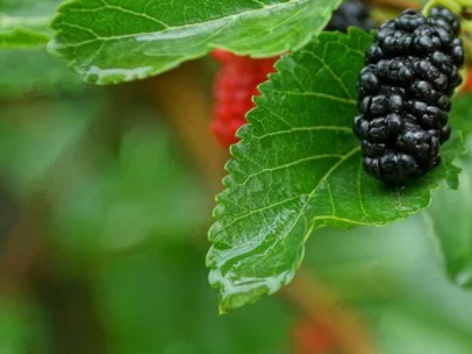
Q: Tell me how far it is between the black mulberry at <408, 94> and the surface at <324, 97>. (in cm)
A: 1.6 cm.
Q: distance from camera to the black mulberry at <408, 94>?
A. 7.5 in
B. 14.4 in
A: A.
